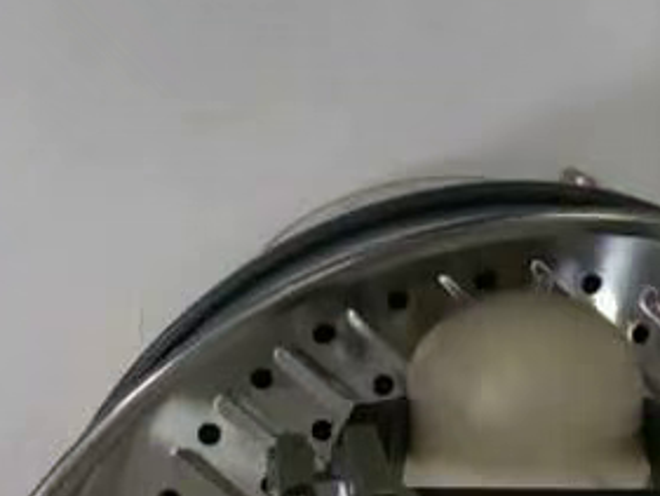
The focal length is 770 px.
Operator: distance camera the perforated floor at (236, 478)
Roughly is fine. Answer in a sentence.
Robot: The z-distance from the camera to the perforated floor at (236, 478) is 248 mm.
Operator: From this vantage point, how far off is the spot at (506, 104)? Roughly is fine. Answer in a sentence.
Robot: From the viewpoint of this photo, the spot at (506, 104) is 377 mm away.
Operator: Ranking the spot at (163, 490) and the spot at (562, 83) by distance from the camera, which comes out farther? Answer in a sentence.
Robot: Looking at the spot at (163, 490) and the spot at (562, 83), the one further back is the spot at (562, 83).
Operator: What's the camera depth reading for the spot at (487, 106)? Roughly is fine. Answer in a sentence.
Robot: The camera sees the spot at (487, 106) at a depth of 377 mm.
